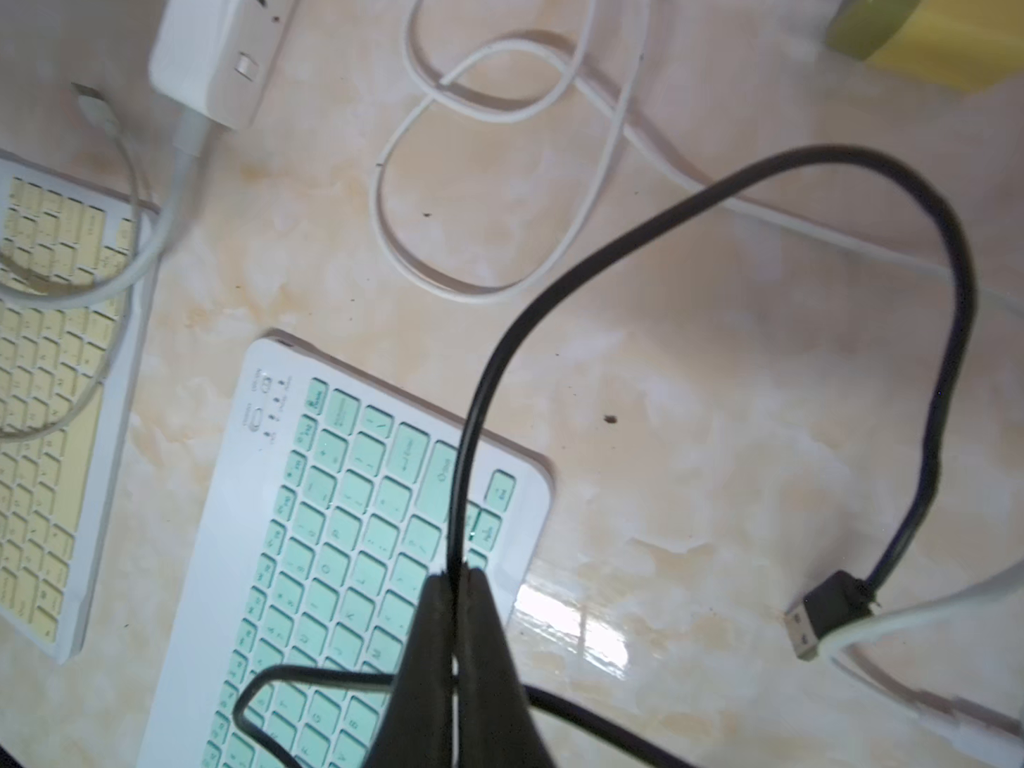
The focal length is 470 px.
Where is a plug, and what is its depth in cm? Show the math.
Location: (838, 602)
Endpoints: (791, 641), (864, 584)
Size in pixels = sqrt((864 - 791)**2 + (641 - 584)**2) = 93 px
Real size ~ 3.1 cm
Depth = focal length * real size / size in pixels = 470 * 3.1 / 93 = 15.7 cm
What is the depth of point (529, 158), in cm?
18.9
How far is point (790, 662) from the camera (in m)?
0.16
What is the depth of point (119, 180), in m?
0.26
